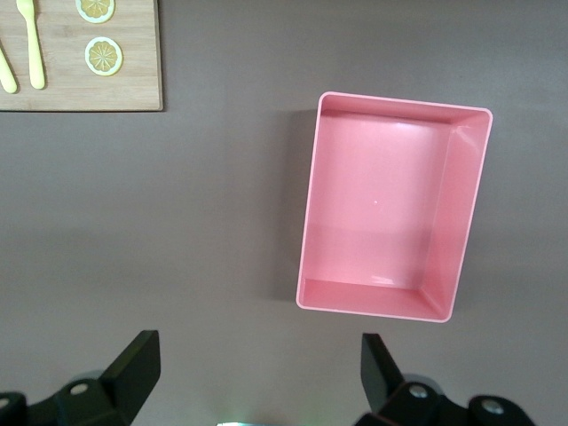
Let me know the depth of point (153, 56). Depth: 54.9 centimeters.
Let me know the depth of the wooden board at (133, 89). Depth: 56.0 centimeters.
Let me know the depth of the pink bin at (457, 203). Depth: 53.1 centimeters.
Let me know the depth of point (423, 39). Depth: 54.5 centimeters.
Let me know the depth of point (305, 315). Depth: 63.9 centimeters.
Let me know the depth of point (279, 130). Depth: 57.9 centimeters.
